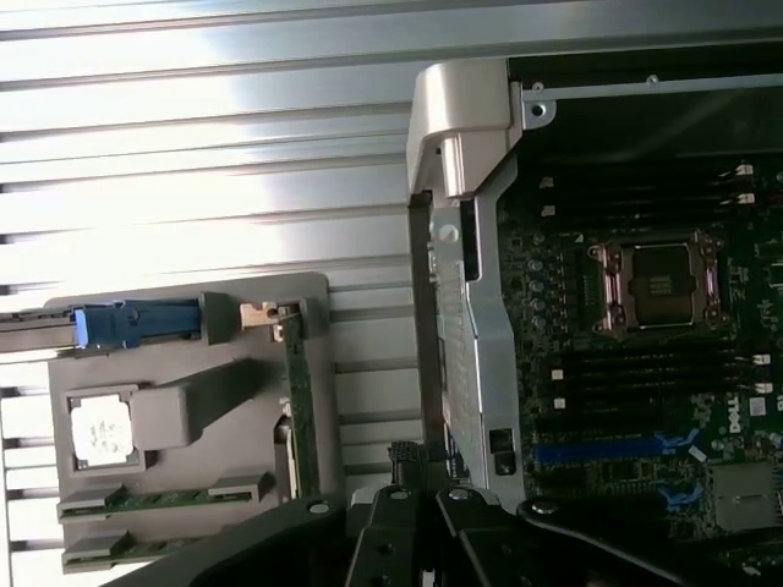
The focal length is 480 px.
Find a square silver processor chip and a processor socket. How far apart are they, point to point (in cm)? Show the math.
Square silver processor chip: pixel (102, 432), depth ~ 34.8 cm
Processor socket: pixel (658, 283), depth ~ 35.1 cm
Difference in the image plane ~ 42.2 cm
Depth difference = 35.1 - 34.8 = 0.3 cm
Straight-line distance = sqrt(difference in the image plane**2 + depth difference**2) = sqrt(42.2**2 + 0.3**2) = 42.2 cm
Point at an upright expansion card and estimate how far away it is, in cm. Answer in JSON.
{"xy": [297, 404], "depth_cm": 29.9}
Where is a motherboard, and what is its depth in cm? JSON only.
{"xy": [575, 404], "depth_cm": 35.1}
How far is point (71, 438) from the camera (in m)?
0.361
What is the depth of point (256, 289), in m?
0.368
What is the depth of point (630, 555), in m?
0.081
